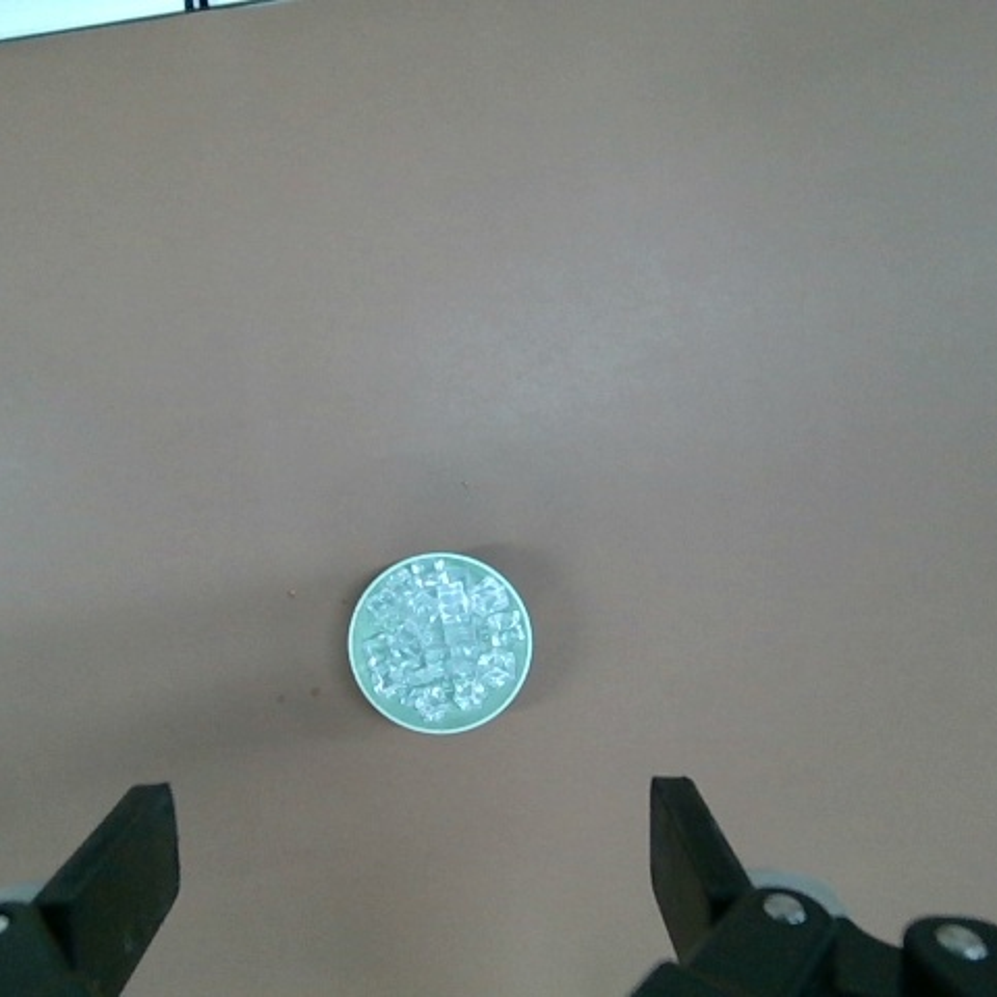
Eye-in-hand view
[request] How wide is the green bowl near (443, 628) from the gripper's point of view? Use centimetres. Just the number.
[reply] 13.5
